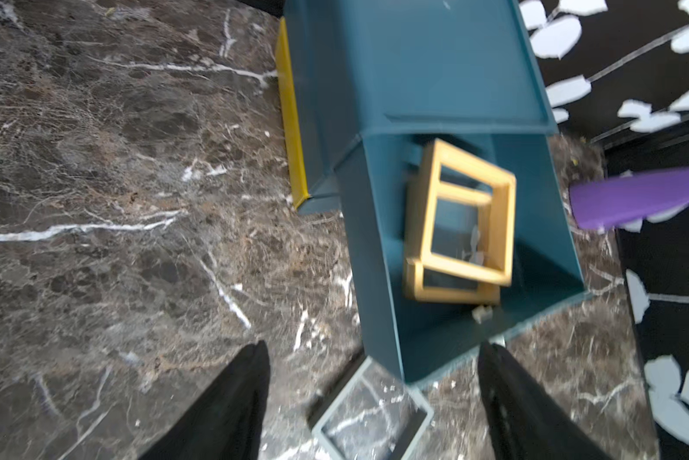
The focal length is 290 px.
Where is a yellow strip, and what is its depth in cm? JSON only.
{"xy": [298, 185], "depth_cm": 31.4}
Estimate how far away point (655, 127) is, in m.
0.665
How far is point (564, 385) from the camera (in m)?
0.482
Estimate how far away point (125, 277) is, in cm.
27.7
